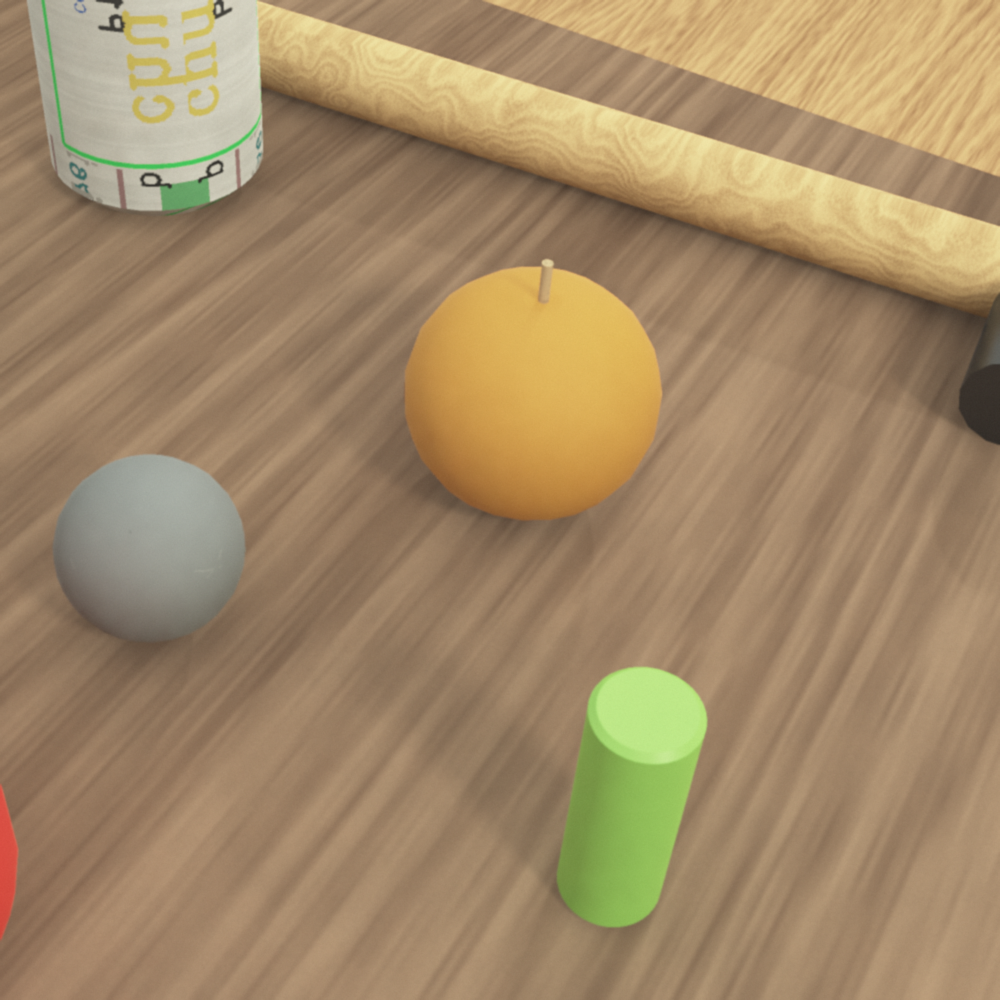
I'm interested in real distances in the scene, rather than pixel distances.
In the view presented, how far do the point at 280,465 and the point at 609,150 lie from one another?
145mm

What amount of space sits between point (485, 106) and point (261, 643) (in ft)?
0.65

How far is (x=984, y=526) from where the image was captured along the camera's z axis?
381 mm

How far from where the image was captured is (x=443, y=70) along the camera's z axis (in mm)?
466

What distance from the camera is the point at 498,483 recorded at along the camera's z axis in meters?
0.34

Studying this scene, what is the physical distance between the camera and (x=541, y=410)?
33.3cm

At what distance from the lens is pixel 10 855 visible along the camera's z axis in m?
0.26

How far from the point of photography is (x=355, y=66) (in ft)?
1.55

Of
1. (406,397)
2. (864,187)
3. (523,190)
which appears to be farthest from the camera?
(523,190)

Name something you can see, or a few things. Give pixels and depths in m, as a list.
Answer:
- cylinder [629, 794]: 0.264 m

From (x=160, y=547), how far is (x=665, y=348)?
16.6cm

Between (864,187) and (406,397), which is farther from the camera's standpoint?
(864,187)

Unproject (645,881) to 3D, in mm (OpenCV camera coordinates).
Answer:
(27, 70, 286)

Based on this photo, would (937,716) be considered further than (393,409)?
No

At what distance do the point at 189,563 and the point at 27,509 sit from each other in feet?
0.23

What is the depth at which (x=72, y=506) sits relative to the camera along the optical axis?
0.32m

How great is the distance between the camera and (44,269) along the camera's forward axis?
0.43m

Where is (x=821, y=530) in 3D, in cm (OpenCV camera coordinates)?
(7.8, 0.7, 37.6)
